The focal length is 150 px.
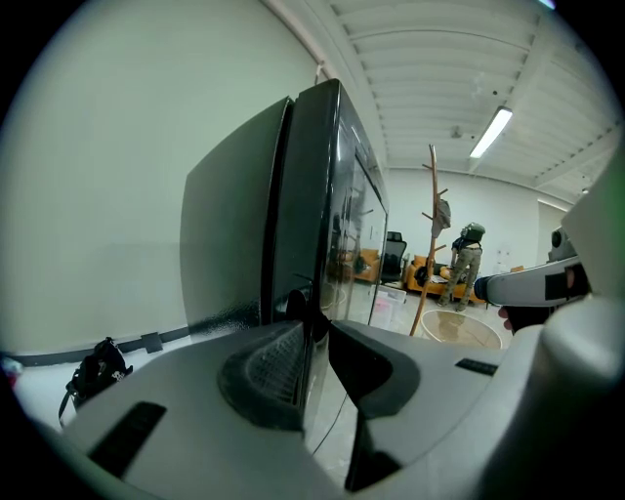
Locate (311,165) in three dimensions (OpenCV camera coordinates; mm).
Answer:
(-2, -58, 96)

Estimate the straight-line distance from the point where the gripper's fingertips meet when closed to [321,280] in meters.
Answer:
0.033

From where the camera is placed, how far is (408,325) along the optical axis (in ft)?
4.807

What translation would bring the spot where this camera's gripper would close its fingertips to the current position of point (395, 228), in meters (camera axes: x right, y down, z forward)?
(1.798, -0.488, 2.918)

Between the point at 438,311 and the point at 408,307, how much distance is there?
1167 millimetres

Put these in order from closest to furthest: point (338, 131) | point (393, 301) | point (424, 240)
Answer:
point (338, 131) → point (393, 301) → point (424, 240)

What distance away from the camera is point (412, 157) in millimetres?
2662

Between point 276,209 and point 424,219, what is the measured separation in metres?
3.638

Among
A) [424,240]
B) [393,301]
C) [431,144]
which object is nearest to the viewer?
[393,301]

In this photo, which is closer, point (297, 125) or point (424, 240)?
point (297, 125)

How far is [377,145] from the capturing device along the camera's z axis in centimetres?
227.9

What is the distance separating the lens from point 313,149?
0.095m

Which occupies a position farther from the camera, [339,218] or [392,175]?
[392,175]

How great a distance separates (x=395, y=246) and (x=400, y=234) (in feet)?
0.778

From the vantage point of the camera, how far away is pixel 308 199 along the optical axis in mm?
98

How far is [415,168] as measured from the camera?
9.058 ft

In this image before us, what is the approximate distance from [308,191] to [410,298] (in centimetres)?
293.6

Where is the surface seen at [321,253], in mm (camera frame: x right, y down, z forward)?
(5, 4, 96)

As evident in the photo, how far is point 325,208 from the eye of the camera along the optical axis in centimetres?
9.5

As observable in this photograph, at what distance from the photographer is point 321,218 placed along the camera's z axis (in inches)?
3.76

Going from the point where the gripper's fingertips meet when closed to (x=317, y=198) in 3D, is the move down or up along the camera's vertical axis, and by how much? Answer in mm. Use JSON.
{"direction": "up", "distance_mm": 86}

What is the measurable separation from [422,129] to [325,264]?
10.370 feet

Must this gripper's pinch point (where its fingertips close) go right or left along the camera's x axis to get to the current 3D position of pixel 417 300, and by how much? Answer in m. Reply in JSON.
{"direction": "right", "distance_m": 1.786}

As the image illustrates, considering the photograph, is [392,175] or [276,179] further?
[392,175]

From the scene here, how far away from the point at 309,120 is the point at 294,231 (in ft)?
0.295

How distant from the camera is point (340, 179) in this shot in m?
0.102

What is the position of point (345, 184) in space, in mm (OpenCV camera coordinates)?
(24, -49, 108)
